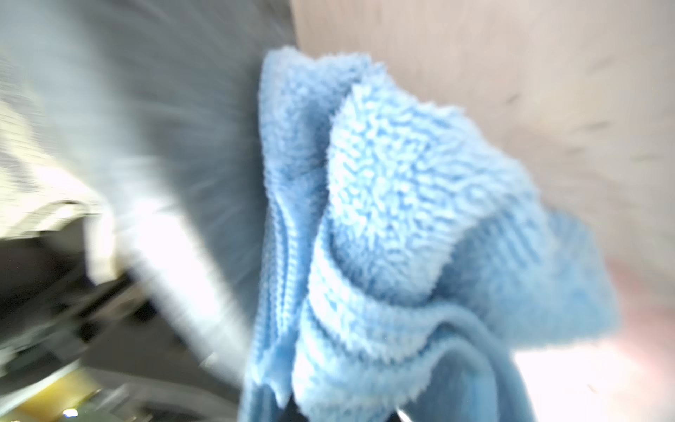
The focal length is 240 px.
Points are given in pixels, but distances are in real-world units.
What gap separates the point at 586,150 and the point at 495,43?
3.3 centimetres

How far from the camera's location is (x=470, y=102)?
6.9cm

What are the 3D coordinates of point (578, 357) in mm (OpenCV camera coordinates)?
(87, 50, 84)

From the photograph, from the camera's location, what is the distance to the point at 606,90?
0.170 ft

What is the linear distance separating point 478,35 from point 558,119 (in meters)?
0.028

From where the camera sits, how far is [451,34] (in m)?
0.064

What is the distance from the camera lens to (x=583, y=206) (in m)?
0.063

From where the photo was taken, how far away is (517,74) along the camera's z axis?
0.196ft

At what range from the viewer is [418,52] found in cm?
7.1

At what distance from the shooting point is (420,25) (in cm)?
6.8

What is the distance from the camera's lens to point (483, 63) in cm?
6.3

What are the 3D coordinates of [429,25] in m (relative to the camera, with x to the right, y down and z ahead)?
(0.027, -0.048, 0.067)

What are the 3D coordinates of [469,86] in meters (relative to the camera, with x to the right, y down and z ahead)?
(0.039, -0.032, 0.067)

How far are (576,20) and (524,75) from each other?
0.012 m

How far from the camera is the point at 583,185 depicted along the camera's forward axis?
6.1 centimetres
